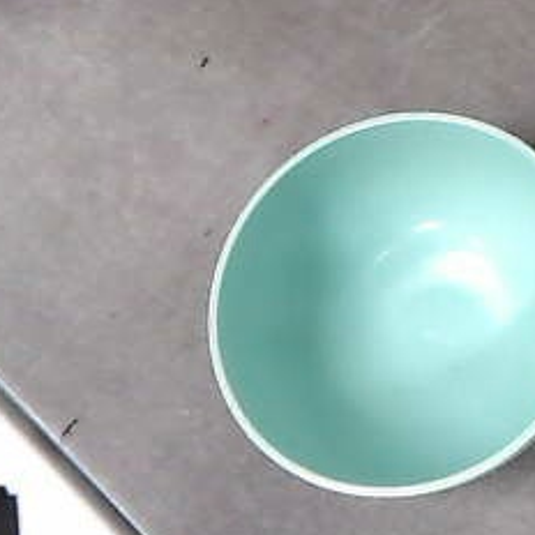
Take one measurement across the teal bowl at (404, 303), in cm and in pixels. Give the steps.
Actual size ≈ 11.8 cm
Edge pixels: (402, 114), (402, 494)
Size in the image = 494 - 114 = 380 px
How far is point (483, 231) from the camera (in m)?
0.351
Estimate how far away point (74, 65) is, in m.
0.458
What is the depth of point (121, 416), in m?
0.392
